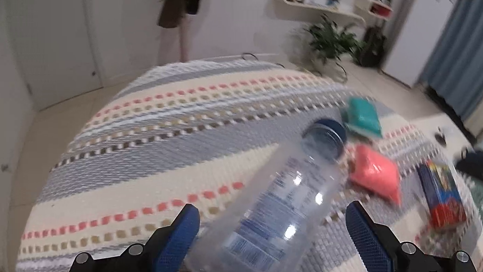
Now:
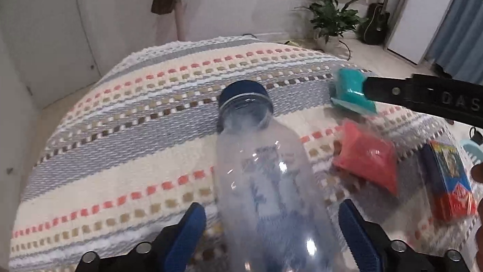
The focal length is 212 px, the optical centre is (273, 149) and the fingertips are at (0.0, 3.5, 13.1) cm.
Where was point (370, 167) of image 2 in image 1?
[379, 181]
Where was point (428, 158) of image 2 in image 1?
[424, 175]
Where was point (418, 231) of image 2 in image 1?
[417, 237]
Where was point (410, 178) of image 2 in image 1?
[409, 193]
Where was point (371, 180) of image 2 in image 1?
[378, 193]
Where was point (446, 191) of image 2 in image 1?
[440, 203]
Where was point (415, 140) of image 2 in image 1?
[413, 161]
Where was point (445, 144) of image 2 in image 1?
[438, 163]
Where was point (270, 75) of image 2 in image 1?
[291, 101]
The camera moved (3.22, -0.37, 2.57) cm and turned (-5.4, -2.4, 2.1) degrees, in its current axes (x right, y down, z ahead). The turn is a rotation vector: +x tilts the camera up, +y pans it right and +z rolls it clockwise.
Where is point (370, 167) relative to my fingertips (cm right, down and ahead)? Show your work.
Match in image 1: (379, 181)
Lens distortion: too large to triangulate
Estimated depth ≈ 14.9 cm
Right of the camera ≈ 7.4 cm
Down from the camera ≈ 1.4 cm
Offset = (right, down, depth) - fingertips = (7.4, 1.4, 14.9) - (0.0, 3.5, 13.1) = (7.4, -2.1, 1.8) cm
Would closing now pinch that exact spot? no
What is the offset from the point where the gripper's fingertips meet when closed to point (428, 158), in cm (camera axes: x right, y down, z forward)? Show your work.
Match in image 1: (424, 175)
Lens distortion: too large to triangulate
Estimated depth ≈ 18.2 cm
Right of the camera ≈ 16.6 cm
Down from the camera ≈ 0.9 cm
Offset = (right, down, depth) - fingertips = (16.6, 0.9, 18.2) - (0.0, 3.5, 13.1) = (16.6, -2.6, 5.1) cm
Would closing now pinch that exact spot? no
